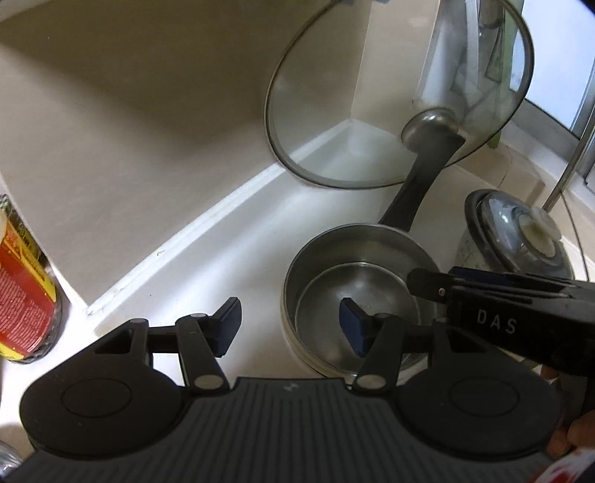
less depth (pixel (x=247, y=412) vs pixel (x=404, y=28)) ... pixel (x=247, y=412)
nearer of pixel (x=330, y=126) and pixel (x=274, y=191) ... pixel (x=274, y=191)
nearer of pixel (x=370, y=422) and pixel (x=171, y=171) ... pixel (x=370, y=422)
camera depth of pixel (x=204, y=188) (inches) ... 9.2
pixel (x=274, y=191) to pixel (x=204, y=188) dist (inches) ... 4.1
